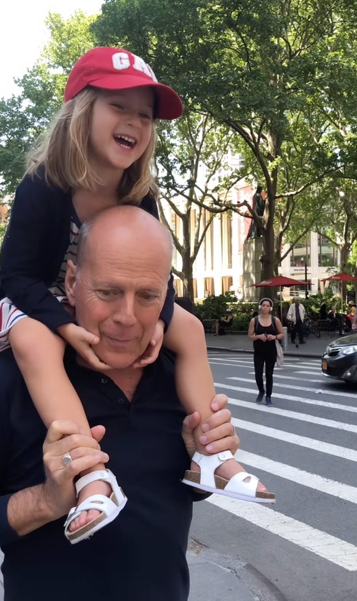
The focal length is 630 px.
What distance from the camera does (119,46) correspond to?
63.7 feet

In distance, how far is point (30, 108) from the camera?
25.9 meters

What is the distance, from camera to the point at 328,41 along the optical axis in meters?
21.6

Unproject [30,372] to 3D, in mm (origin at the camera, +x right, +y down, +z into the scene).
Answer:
(-361, 175, 1536)

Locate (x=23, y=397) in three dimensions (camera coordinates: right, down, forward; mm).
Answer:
(-391, 245, 1586)

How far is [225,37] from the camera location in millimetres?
19595

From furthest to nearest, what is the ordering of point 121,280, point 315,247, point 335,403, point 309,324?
point 315,247 → point 309,324 → point 335,403 → point 121,280

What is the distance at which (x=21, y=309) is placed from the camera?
1672 millimetres

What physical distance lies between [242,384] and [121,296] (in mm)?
12779

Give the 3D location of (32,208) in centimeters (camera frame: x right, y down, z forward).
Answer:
(-41, -26, 175)

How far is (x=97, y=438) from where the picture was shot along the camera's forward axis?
1.50 metres

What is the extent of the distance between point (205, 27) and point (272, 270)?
34.8 feet

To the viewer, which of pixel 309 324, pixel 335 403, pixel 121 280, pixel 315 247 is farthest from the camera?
pixel 315 247

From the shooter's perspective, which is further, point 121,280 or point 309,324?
point 309,324

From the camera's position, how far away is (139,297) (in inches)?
62.5

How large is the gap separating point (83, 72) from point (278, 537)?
4.51 meters

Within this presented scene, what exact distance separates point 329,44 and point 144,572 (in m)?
22.7

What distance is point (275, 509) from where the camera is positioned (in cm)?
601

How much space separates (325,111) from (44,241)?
2438 centimetres

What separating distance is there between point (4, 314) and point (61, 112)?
0.61 meters

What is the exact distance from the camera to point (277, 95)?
18.9 meters

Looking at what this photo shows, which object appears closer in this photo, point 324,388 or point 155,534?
point 155,534
